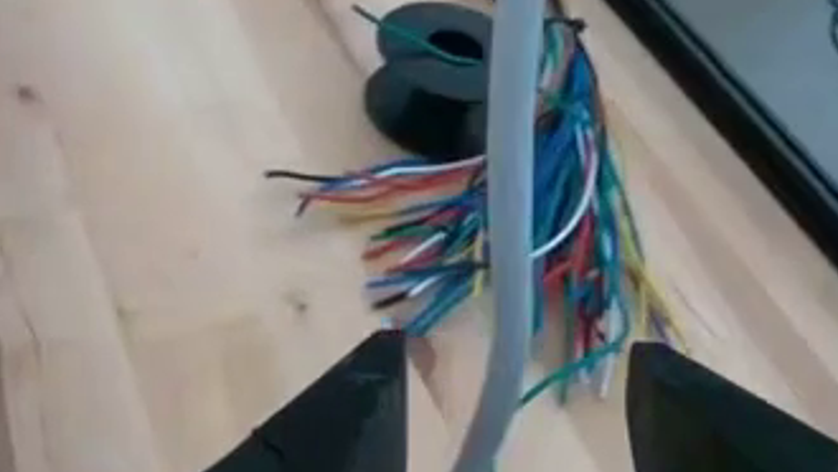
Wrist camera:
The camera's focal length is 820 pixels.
Operator: The small black spool @ (422, 90): how far in front of the fingers, along the direction the hand points?
[a] 9 inches [b] 4 inches
Robot: a
Operator: Can you confirm the jaws are lined up with the small black spool @ (422, 90) to within 1.7 inches?
[a] Yes [b] No
Robot: a
